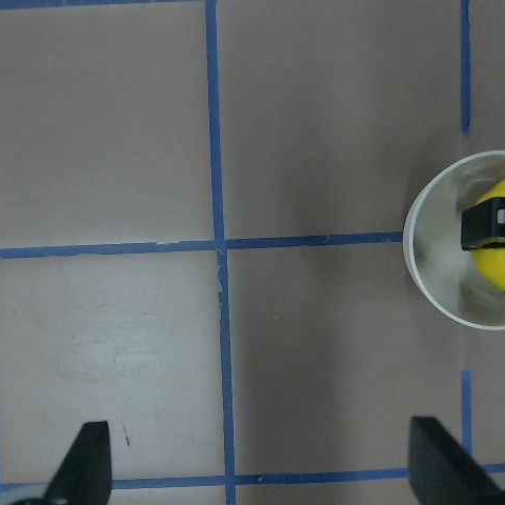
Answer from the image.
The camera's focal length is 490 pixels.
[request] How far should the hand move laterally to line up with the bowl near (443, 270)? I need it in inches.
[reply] right: 8.1 inches
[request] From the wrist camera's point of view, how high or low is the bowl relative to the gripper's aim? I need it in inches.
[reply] up: 0.2 inches
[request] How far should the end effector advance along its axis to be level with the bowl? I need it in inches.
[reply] 12.7 inches
